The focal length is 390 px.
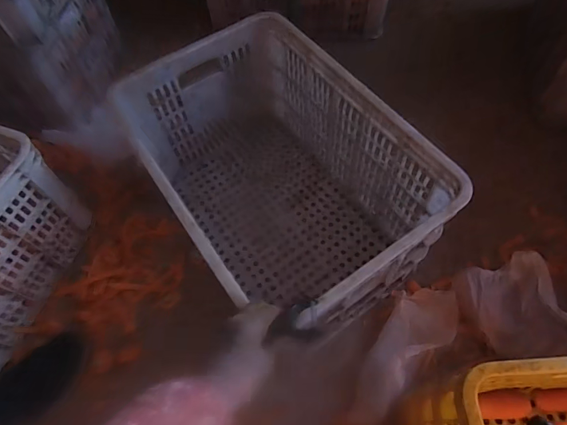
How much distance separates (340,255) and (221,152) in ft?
1.170

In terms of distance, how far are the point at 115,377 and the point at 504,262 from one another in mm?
762

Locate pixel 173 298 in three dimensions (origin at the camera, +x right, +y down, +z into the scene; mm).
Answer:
(-215, 168, 766)

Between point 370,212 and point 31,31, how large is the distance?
69.9 cm

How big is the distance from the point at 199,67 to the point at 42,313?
538 millimetres

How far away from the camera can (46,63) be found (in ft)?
2.449

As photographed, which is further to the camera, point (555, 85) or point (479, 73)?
point (479, 73)

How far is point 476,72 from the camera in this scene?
3.445 ft

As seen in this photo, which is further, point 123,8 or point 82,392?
point 123,8

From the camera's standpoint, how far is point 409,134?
0.577 m

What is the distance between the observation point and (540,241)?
0.805m

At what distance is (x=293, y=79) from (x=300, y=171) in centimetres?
19.6

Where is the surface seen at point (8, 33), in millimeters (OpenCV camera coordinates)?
(-472, -309, 667)

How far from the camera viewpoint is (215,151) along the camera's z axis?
2.891ft

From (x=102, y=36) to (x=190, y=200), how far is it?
0.456 metres

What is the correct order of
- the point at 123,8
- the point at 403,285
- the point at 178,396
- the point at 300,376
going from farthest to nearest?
1. the point at 123,8
2. the point at 403,285
3. the point at 300,376
4. the point at 178,396

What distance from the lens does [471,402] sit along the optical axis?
1.294ft

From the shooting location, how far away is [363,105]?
0.630m

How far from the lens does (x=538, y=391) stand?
62.9 centimetres

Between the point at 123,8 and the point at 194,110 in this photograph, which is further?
the point at 123,8

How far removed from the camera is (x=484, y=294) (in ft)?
2.379

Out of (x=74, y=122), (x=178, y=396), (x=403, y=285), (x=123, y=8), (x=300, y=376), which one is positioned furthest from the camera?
(x=123, y=8)

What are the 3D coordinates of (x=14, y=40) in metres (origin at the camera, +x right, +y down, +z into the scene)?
(-0.472, -0.303, 0.679)
